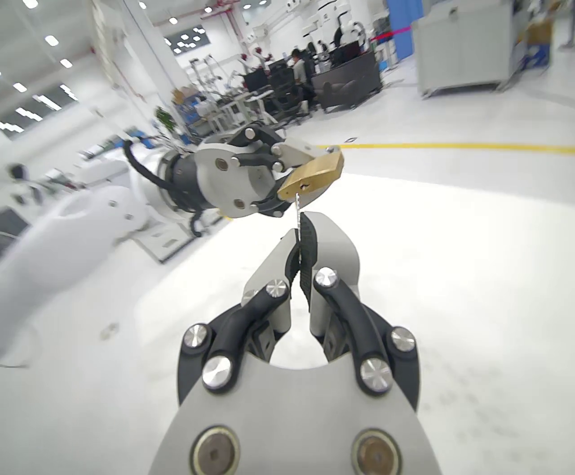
**Please compare the spot at (431, 177) and the padlock at (314, 175) and say which is nearer to the camera.**
The padlock at (314, 175)

**Of the two, the spot at (468, 56) and the spot at (263, 96), which is closest to the camera?**
The spot at (468, 56)

**Between the spot at (491, 424) and the spot at (192, 362), which is further from where the shot was taken?**
The spot at (491, 424)

**How far from the padlock at (314, 175) is the spot at (263, 96)?**
470.7 centimetres

